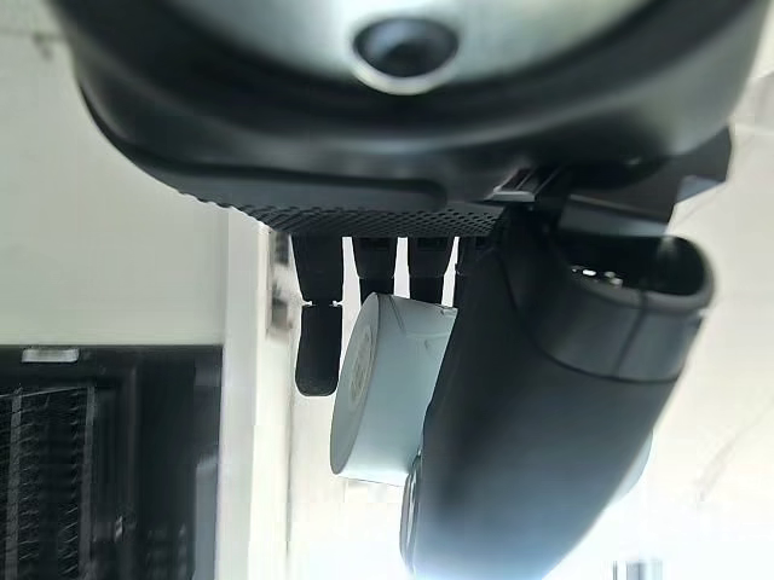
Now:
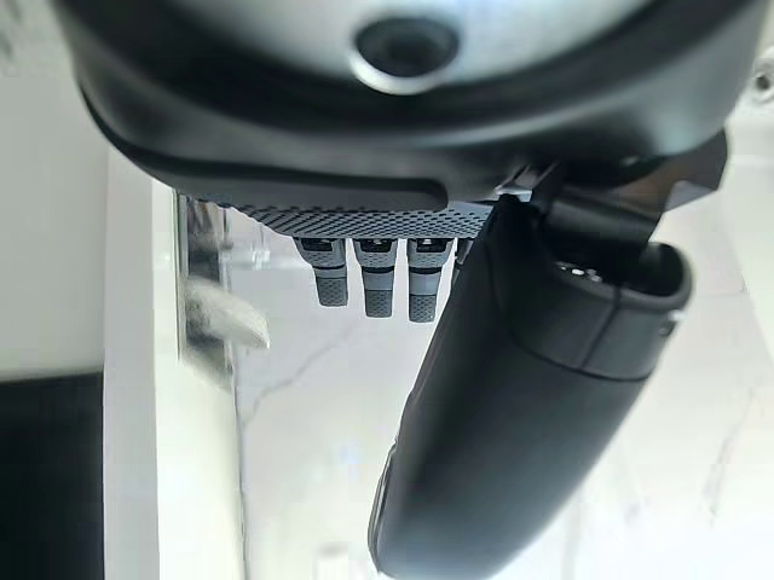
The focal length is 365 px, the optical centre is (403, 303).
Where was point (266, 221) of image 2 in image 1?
on the gripper
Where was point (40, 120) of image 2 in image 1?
hidden
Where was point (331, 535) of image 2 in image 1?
hidden
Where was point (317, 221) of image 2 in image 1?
on the gripper
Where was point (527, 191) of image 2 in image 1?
on the gripper
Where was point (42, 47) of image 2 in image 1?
hidden
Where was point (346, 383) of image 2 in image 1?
hidden
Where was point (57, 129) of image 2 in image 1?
hidden
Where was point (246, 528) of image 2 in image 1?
[292, 436]
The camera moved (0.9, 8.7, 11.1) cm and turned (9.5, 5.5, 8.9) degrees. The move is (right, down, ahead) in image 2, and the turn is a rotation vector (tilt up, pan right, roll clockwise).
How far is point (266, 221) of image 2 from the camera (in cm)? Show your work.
Same point in image 1: it moves with the camera, so can't triangulate
Depth ≈ 10.3 cm
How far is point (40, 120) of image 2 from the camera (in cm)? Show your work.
Same point in image 1: hidden, so can't triangulate
Depth ≈ 34.8 cm
